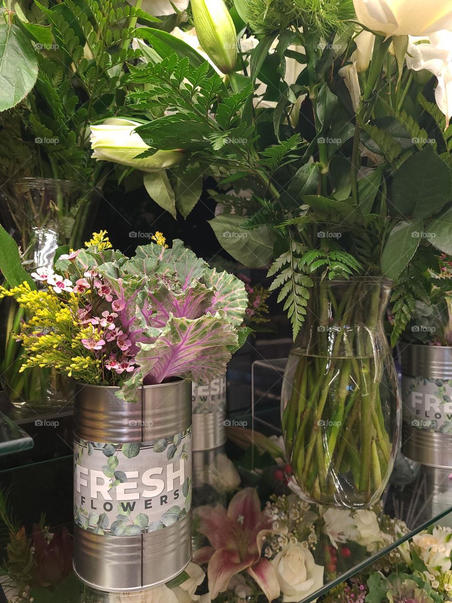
distance from the metal tin can vase located at (131, 485) to the white lily bud located at (128, 146) ... 32 cm
Euclidean the spot at pixel (329, 168)–the fresh flowers label located at (133, 484) ... 36 cm
the fresh flowers label located at (133, 484)-the green leaf located at (170, 45) closer to camera ... The fresh flowers label
nearer item, the glass vase located at (343, 395) vs the metal tin can vase located at (131, 485) ... The metal tin can vase
3D distance between the glass vase located at (343, 395) and the green leaf located at (170, 45) ... 39 cm
the white lily bud located at (128, 146) depth estimate ... 66 cm
distance from camera to the spot at pixel (414, 141) ... 66 cm
depth to the spot at pixel (360, 401) ... 70 cm
